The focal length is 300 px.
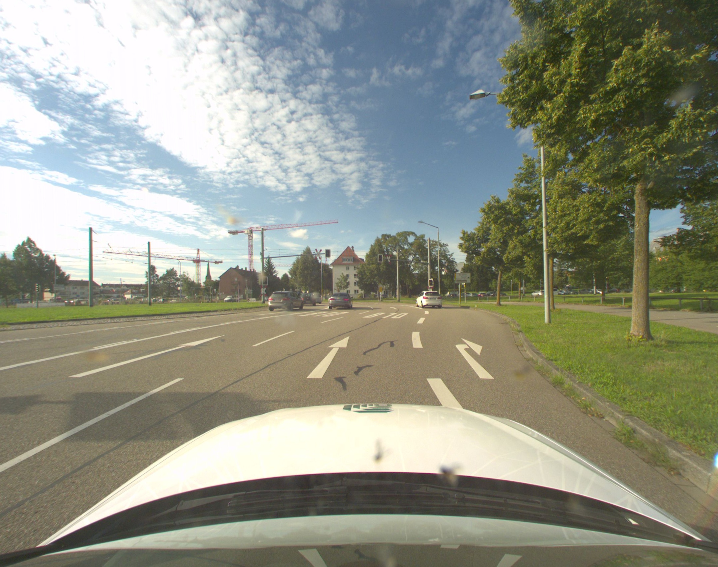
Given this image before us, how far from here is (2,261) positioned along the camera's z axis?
223 feet

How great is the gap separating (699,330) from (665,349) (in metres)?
4.17

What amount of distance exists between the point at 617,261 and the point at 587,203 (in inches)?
917

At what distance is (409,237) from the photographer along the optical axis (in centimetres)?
5934

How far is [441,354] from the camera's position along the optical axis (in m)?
7.12

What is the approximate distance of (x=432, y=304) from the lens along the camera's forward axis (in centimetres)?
2566

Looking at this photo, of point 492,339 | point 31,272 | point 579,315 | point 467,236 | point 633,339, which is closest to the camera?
point 633,339

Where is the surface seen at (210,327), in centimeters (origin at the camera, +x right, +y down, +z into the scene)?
(-638, 188, 1283)

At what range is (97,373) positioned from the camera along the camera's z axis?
5775 millimetres

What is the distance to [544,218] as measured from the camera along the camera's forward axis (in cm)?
1219

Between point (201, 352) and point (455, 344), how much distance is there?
6.78m

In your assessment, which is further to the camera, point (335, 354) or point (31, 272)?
point (31, 272)

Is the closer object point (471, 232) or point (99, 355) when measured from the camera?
point (99, 355)

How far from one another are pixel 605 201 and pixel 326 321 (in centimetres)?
1161

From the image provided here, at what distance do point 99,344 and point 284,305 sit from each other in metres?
13.6

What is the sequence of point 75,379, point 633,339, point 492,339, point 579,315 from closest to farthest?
point 75,379, point 633,339, point 492,339, point 579,315

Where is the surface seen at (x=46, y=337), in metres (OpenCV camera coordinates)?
(-10.78, 1.86, 10.42)

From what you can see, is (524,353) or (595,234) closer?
(524,353)

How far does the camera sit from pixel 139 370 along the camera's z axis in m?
5.93

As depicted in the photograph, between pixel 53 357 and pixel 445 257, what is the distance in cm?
6436

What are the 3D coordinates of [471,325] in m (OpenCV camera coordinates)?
(4.93, 1.80, 12.95)

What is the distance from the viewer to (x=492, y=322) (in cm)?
1407

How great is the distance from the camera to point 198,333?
11.3 meters
